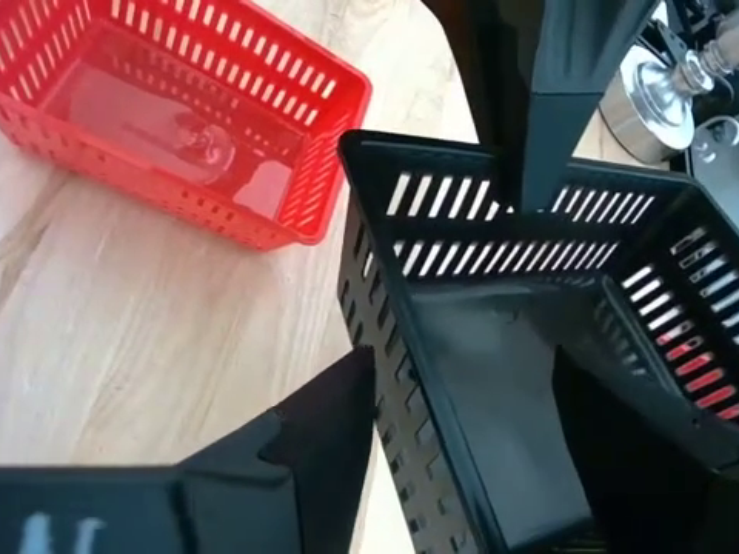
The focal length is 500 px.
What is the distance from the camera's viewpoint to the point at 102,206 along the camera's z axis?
0.829ft

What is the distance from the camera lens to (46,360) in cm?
22.4

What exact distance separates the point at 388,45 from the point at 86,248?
257 millimetres

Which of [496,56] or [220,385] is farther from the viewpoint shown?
[220,385]

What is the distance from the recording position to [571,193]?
6.56 inches

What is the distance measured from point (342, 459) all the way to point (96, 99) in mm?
260

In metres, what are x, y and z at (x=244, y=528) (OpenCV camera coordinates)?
(-0.011, 0.022, 0.045)

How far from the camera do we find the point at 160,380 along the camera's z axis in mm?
241

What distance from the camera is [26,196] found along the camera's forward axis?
239mm

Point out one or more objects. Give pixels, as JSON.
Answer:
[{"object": "wall", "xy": [382, 402]}]

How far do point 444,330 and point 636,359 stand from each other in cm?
8.7

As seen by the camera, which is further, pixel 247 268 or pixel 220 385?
pixel 247 268

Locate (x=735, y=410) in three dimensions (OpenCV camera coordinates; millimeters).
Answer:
(136, 50, 173)

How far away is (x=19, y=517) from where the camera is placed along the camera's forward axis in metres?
0.04

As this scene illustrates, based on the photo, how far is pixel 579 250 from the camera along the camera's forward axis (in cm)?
19.1

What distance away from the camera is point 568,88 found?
129mm

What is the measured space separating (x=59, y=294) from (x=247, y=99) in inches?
5.83

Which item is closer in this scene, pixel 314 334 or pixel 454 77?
pixel 314 334
